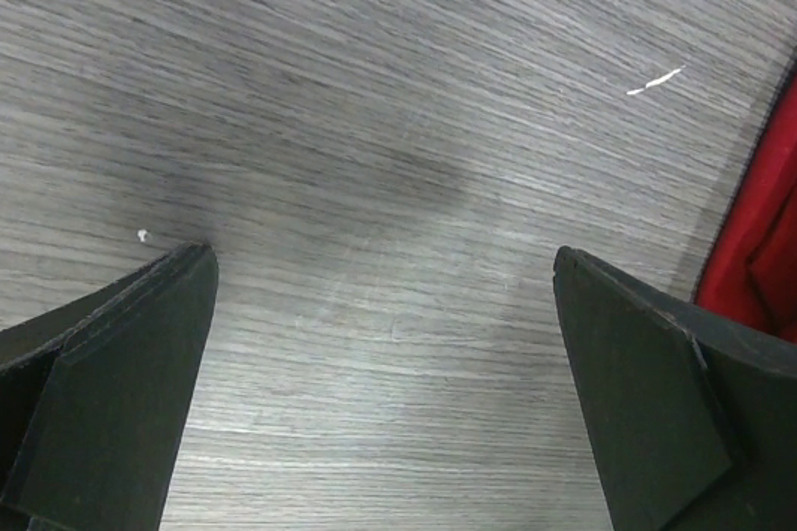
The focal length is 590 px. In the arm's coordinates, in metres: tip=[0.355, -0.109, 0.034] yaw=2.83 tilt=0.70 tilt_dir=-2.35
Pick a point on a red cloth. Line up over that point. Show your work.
Red cloth: pixel (790, 269)
Going straight down, the gripper lands at: (360, 234)
Gap right in the picture ≈ 0.156 m
Gap up in the picture ≈ -0.028 m
Picture right, in the arm's axes = (cos(yaw), sin(yaw)) = (cos(2.83), sin(2.83)) = (-0.952, 0.307)
Picture up, in the arm's axes = (-sin(yaw), cos(yaw)) = (-0.307, -0.952)
Move = gap right * picture right + gap up * picture up = 0.156 * (-0.952, 0.307) + (-0.028) * (-0.307, -0.952) = (-0.140, 0.075) m
Target = tip + move = (0.355, -0.109) + (-0.140, 0.075) = (0.215, -0.034) m
Length of the move = sqrt((-0.140)^2 + 0.075^2) = 0.159 m
Lined up before the move (within 0.02 m)? 0.159 >= 0.02, so no
